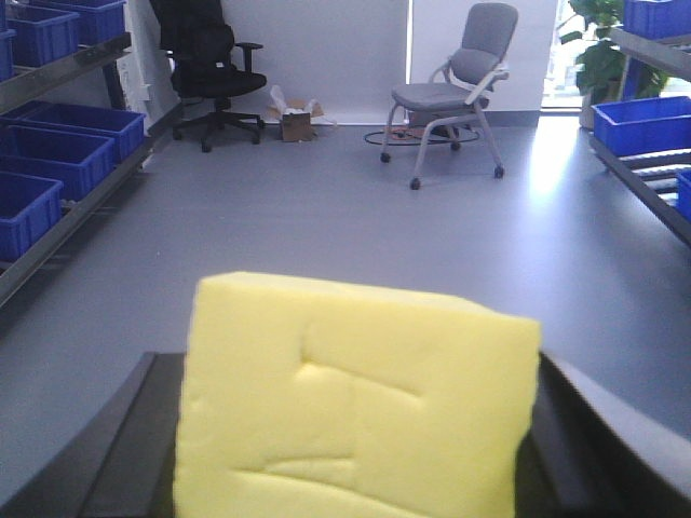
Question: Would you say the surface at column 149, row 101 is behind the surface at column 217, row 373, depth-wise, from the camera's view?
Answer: yes

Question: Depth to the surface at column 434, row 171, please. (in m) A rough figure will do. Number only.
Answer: 3.0

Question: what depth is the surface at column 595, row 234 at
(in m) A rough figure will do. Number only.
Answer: 2.3

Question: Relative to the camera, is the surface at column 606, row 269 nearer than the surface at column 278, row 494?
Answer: no

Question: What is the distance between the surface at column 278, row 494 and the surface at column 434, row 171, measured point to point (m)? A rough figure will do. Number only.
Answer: 3.0

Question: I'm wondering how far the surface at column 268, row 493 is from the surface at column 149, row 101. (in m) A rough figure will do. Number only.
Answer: 3.7

